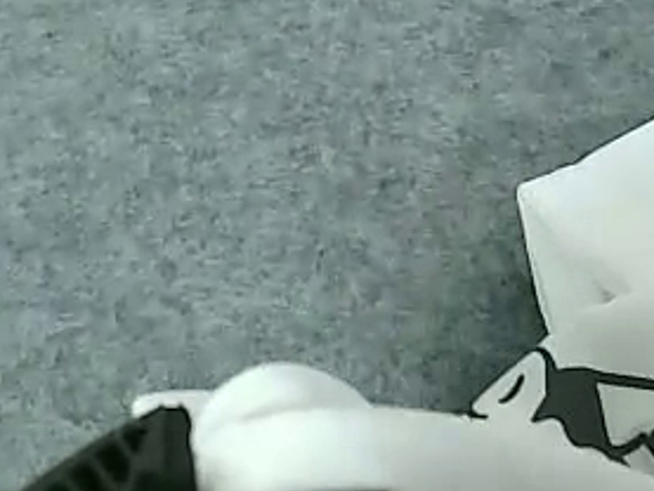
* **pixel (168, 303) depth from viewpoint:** 12.9in
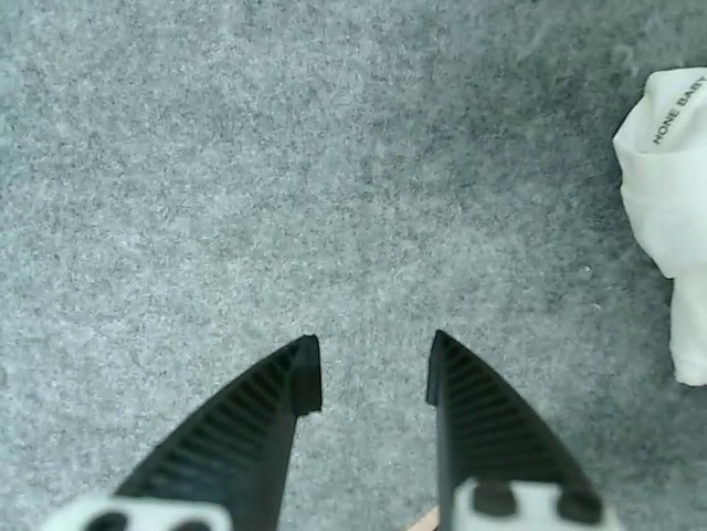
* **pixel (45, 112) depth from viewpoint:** 8.8in
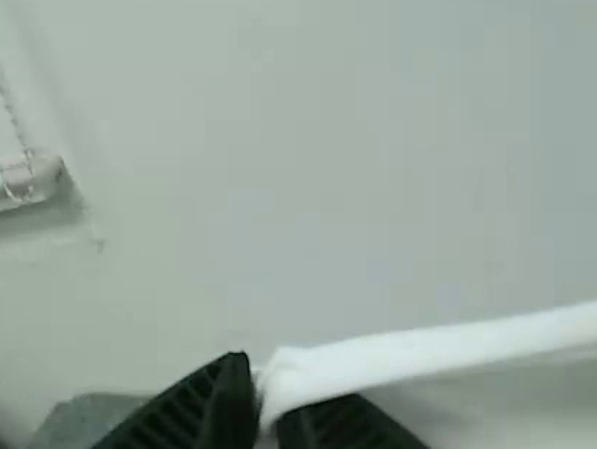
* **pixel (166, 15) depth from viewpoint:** 21.4in
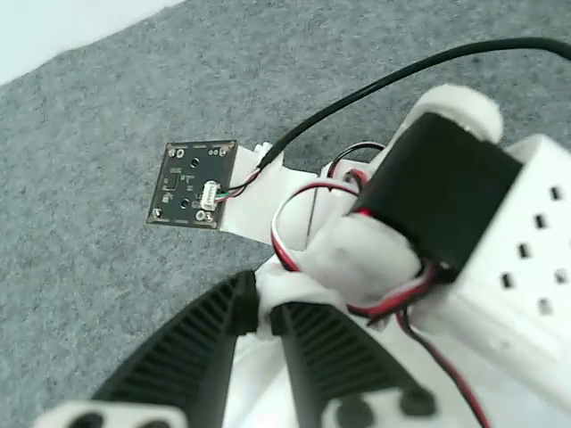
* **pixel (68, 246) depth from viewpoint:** 12.4in
